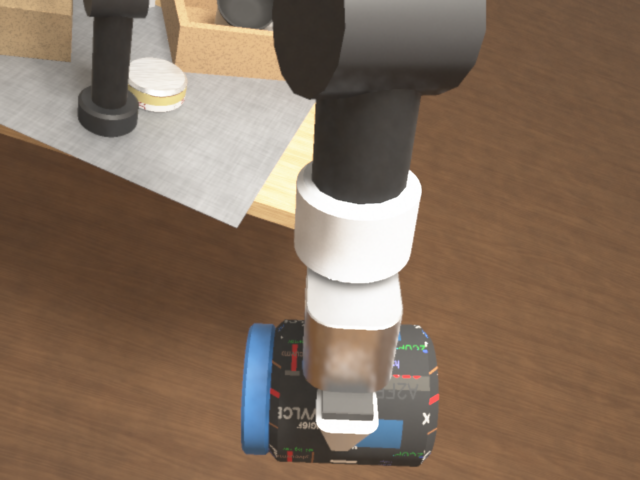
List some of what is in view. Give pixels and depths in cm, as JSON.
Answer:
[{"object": "can", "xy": [157, 84], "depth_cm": 85.8}]

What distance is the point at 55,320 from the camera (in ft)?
4.435

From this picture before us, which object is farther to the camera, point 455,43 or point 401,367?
point 401,367

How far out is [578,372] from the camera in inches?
65.64

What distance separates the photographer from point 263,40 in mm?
948

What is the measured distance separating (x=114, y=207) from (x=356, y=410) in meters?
1.428

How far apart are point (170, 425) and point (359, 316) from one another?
1.091 meters

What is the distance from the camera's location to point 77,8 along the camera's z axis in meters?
0.988

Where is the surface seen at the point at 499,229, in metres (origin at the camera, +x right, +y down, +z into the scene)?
(0.552, -0.032, 1.978)

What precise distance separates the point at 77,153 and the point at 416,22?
0.648 m

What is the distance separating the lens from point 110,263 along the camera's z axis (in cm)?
148.8

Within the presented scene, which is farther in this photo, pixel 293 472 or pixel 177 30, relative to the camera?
pixel 293 472

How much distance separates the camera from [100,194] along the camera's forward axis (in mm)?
1622

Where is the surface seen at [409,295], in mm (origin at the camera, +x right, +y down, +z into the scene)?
(234, 145, 1684)

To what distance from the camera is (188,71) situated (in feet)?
3.133

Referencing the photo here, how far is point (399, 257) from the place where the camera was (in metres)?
0.291

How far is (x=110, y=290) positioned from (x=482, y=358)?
91.0cm

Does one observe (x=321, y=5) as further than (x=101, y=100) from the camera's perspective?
No
